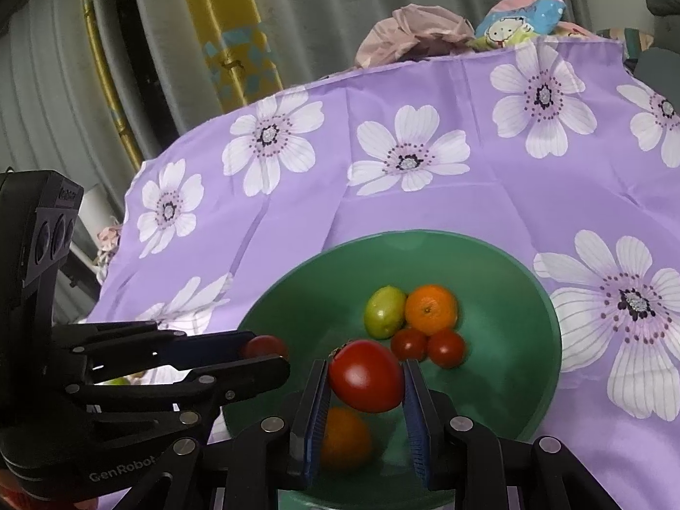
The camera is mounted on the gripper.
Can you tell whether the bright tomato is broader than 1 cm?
yes
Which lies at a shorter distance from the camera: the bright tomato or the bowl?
bright tomato
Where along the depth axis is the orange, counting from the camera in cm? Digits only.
16.0
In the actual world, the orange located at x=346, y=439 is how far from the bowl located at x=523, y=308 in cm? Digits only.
13.6
